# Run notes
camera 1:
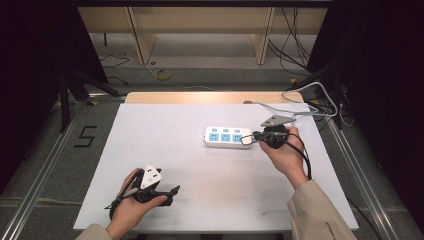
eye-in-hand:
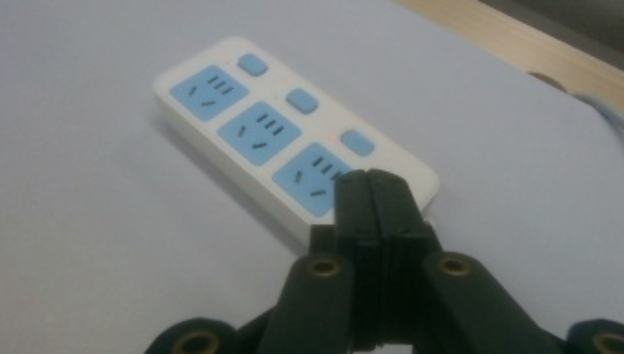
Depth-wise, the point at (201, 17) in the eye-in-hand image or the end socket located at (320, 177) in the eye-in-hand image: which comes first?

the end socket located at (320, 177) in the eye-in-hand image

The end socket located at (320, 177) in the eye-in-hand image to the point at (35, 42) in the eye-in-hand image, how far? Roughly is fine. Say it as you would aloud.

twenty-four centimetres

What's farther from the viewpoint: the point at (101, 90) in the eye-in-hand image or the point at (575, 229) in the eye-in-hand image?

the point at (101, 90) in the eye-in-hand image

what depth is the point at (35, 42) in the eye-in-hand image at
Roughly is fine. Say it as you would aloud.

twenty-nine centimetres

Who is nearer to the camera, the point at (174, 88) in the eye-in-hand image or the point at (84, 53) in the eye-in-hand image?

the point at (174, 88) in the eye-in-hand image

